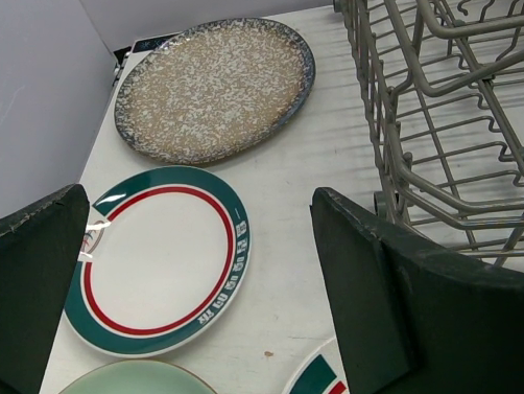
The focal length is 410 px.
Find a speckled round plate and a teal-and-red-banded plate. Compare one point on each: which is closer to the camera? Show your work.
Speckled round plate: at (225, 82), depth ≈ 55.3 cm
Teal-and-red-banded plate: at (163, 271), depth ≈ 39.6 cm
Depths: 39.6 < 55.3
Closer to the camera: teal-and-red-banded plate
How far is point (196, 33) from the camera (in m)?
0.638
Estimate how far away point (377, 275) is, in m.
0.090
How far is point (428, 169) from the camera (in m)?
0.387
